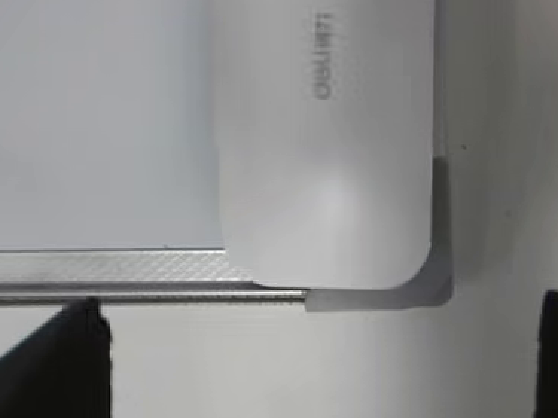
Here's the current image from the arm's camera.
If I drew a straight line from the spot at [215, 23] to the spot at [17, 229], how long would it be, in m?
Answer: Around 0.100 metres.
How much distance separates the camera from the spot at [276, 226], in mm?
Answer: 217 millimetres, roughly.
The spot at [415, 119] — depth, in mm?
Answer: About 205 millimetres.
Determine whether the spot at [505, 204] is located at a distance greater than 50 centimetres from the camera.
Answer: no
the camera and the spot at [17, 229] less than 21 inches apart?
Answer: yes
